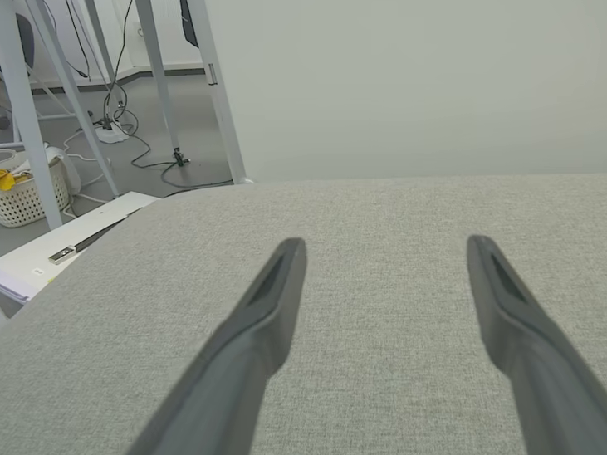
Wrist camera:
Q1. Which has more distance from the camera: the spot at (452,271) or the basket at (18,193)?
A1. The basket at (18,193).

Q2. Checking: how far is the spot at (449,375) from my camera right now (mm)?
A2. 213 mm.

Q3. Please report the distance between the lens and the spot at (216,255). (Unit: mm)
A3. 356 mm.

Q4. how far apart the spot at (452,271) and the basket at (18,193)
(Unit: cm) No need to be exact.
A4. 129 cm.

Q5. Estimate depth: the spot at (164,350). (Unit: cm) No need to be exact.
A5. 28 cm.

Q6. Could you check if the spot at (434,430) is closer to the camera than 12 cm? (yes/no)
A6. No.

